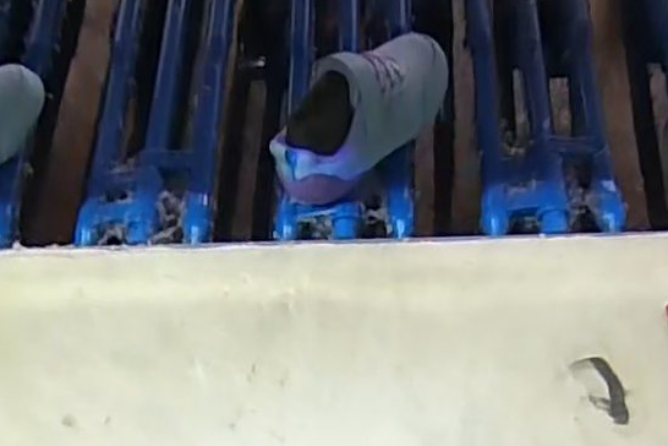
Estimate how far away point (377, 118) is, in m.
0.492
